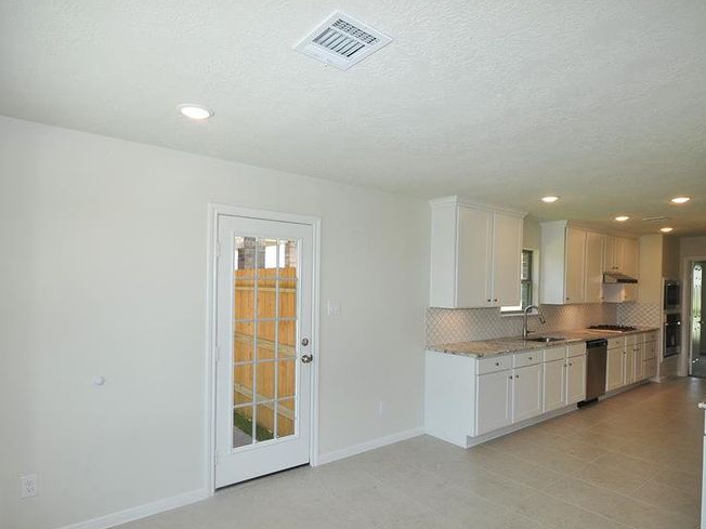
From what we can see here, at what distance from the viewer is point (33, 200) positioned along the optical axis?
254 centimetres

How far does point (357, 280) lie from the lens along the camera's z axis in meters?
4.02

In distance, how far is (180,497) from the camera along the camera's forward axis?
2.98 m

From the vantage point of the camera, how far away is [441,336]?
4.72 metres

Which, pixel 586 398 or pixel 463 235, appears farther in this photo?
pixel 586 398

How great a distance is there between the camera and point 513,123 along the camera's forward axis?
8.10 ft

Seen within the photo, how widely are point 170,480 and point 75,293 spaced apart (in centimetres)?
141

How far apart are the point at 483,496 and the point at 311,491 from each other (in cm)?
127

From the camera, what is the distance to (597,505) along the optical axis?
3030mm

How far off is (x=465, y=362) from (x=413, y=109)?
269 centimetres

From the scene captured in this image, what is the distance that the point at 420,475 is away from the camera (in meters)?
3.52

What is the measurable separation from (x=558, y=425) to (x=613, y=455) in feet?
3.00

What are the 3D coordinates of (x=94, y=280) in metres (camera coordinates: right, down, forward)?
(-1.59, 0.11, 2.71)

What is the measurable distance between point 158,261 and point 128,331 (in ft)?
1.62

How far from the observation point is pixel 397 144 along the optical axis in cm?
284

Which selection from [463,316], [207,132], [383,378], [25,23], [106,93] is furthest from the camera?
[463,316]

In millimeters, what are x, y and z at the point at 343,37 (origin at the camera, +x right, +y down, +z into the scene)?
(-34, -819, 1633)

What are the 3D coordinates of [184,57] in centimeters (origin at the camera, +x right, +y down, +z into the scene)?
(-67, -82, 179)

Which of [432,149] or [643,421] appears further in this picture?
[643,421]

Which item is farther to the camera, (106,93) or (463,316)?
(463,316)

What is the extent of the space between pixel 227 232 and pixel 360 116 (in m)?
1.40

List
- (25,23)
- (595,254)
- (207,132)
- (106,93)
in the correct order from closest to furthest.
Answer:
(25,23) < (106,93) < (207,132) < (595,254)

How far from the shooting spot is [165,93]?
214cm
